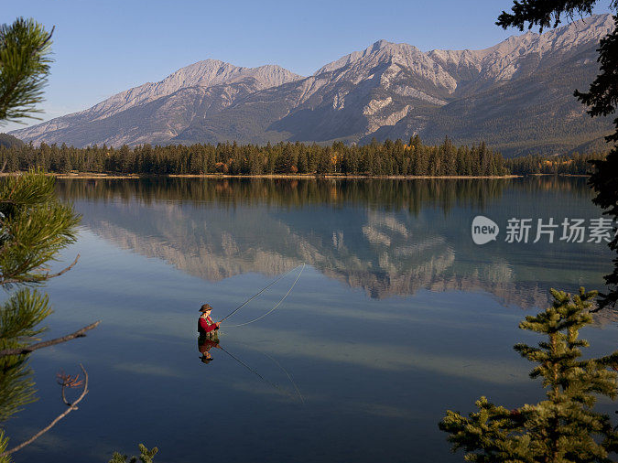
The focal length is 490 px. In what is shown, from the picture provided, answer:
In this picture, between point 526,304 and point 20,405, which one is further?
point 526,304

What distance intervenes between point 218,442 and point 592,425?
11.5m

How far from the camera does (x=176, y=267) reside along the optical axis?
4625cm

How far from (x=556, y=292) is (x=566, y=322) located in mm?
627

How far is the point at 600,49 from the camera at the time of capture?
12.7 m

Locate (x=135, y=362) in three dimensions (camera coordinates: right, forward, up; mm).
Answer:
(-8060, 22840, -6119)

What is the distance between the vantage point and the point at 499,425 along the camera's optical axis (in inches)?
371

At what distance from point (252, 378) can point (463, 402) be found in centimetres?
875

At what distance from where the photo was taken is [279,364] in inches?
898

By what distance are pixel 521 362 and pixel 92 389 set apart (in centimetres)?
1894

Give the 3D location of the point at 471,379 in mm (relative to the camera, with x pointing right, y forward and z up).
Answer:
(6962, 20946, -6312)

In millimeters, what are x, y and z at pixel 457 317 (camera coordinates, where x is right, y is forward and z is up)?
(9284, 30680, -5353)

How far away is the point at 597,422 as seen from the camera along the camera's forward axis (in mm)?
8232

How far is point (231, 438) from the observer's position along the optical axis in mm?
16237

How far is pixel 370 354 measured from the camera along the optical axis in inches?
940

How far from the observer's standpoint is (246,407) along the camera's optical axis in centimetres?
1852

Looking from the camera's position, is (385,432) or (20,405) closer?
(20,405)

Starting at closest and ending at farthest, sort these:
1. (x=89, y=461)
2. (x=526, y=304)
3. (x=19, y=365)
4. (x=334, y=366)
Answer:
(x=19, y=365) < (x=89, y=461) < (x=334, y=366) < (x=526, y=304)

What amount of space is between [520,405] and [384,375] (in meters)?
5.57

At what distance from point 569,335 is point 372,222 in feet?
229

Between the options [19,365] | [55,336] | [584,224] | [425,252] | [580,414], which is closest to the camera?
[19,365]

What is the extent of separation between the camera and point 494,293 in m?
36.9

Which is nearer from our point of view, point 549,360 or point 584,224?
point 549,360
